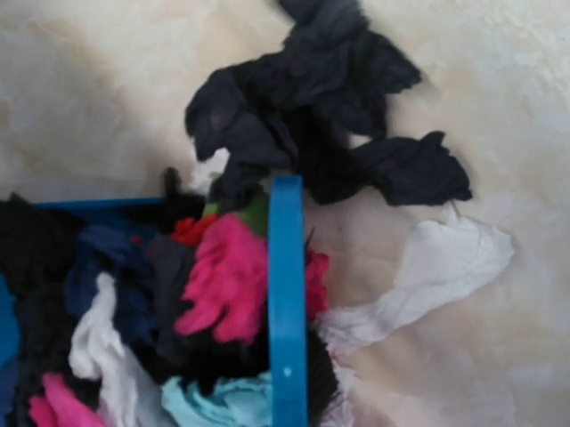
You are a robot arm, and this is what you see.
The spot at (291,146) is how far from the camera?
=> 17.3 cm.
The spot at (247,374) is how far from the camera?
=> 13.2 cm.
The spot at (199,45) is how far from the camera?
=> 20.4 cm.
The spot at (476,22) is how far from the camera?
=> 21.5 cm.
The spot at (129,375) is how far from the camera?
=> 12.1 cm.
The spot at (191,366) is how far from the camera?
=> 12.9 cm.
